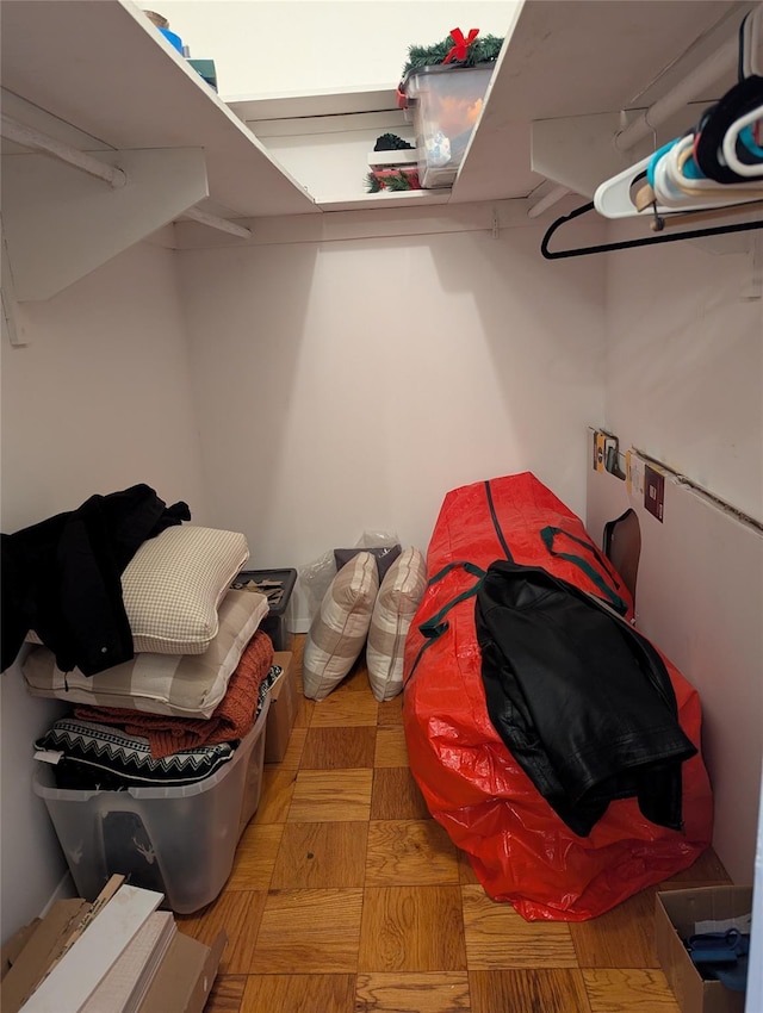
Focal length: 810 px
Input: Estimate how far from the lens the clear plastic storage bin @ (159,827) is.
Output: About 5 feet from the camera.
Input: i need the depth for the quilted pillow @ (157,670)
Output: The quilted pillow @ (157,670) sits about 5 feet away.
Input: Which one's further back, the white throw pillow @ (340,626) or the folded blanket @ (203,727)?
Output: The white throw pillow sits farther back.
